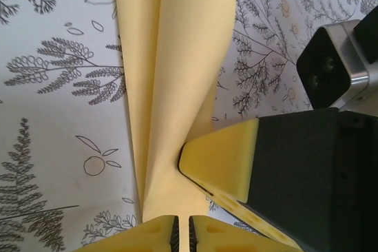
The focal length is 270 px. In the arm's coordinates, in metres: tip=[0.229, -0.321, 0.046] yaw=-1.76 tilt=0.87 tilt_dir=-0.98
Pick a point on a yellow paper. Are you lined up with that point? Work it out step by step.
Yellow paper: pixel (187, 66)
Spot straight below the gripper: (138, 213)
Gap right in the picture ≈ 0.013 m
Gap up in the picture ≈ 0.064 m
Picture right, in the arm's axes = (cos(yaw), sin(yaw)) = (cos(-1.76), sin(-1.76)) = (-0.188, -0.982)
Picture up, in the arm's axes = (-sin(yaw), cos(yaw)) = (0.982, -0.188)
Move = gap right × picture right + gap up × picture up = 0.013 × (-0.188, -0.982) + 0.064 × (0.982, -0.188) = (0.060, -0.025) m
Goal = tip + move = (0.229, -0.321) + (0.060, -0.025) = (0.289, -0.346) m
Length of the move = √(0.060² + (-0.025)²) = 0.065 m
Lined up (within 0.02 m)? 0.065 ≥ 0.02, so no
